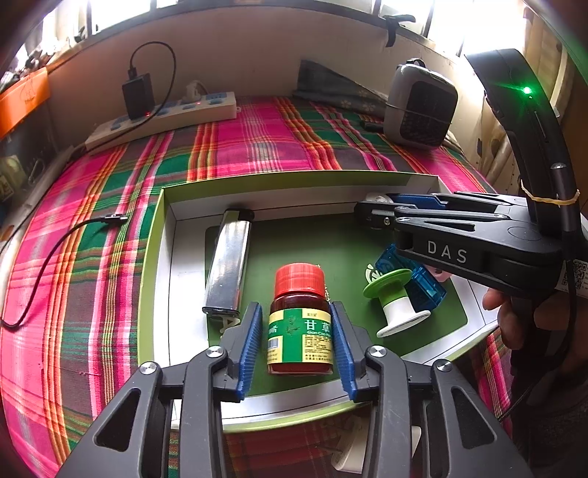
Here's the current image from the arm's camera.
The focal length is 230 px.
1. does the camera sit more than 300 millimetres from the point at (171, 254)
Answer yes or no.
No.
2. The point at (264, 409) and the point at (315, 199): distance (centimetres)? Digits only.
15
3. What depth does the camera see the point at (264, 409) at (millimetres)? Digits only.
97
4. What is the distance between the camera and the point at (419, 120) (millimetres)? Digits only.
249
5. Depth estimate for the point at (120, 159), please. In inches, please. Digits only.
9
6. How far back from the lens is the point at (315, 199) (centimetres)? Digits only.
17
